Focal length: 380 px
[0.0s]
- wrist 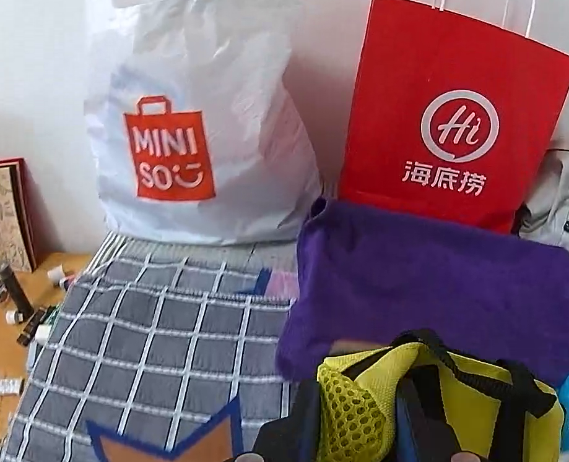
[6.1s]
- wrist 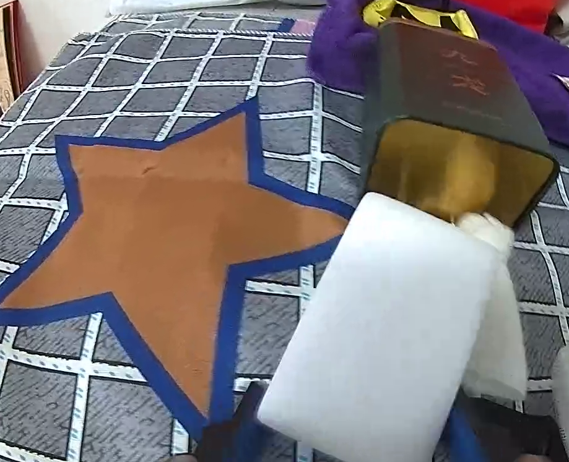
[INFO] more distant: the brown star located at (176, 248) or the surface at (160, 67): the surface at (160, 67)
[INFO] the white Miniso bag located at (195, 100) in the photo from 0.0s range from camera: 29 centimeters
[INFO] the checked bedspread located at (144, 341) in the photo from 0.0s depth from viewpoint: 32 centimeters
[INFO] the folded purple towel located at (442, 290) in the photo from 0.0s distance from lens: 37 centimeters
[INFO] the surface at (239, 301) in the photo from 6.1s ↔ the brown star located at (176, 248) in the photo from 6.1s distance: 4 centimeters
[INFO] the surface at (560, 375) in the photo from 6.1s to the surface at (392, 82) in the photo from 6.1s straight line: 15 centimeters
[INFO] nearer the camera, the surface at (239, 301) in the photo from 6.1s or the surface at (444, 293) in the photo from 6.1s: the surface at (444, 293) in the photo from 6.1s
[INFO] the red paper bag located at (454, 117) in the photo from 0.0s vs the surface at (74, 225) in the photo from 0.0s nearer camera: the red paper bag located at (454, 117) in the photo from 0.0s
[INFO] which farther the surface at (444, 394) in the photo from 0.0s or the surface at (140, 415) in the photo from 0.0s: the surface at (140, 415) in the photo from 0.0s
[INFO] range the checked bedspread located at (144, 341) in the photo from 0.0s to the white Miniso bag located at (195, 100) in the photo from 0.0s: 21 centimeters
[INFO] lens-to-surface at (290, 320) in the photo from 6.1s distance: 14 centimeters
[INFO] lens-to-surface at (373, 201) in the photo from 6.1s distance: 12 centimeters
